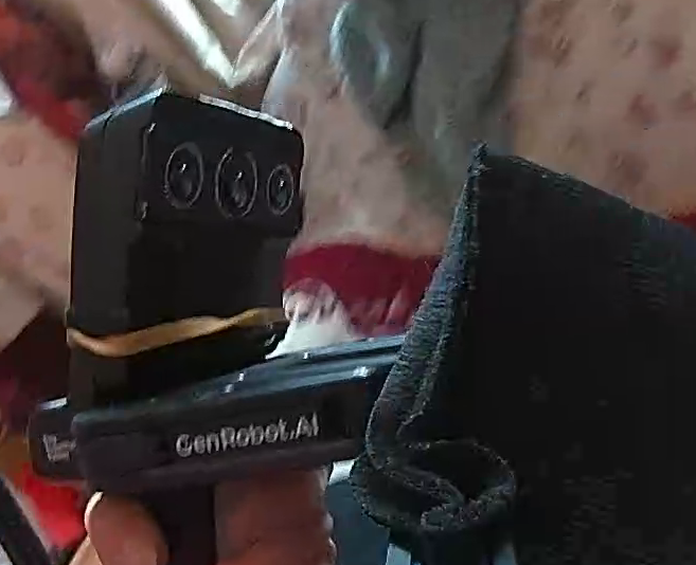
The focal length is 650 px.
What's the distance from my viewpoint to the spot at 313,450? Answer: About 137 millimetres.
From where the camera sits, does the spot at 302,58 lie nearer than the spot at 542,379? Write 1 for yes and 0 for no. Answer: 0
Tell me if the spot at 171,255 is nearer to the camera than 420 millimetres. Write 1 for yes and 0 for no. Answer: 1
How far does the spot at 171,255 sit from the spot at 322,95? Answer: About 826 millimetres.
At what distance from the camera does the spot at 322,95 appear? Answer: About 957 millimetres.
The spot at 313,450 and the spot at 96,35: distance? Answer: About 1469 millimetres.
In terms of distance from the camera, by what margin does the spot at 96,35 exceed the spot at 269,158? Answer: About 1127 millimetres.
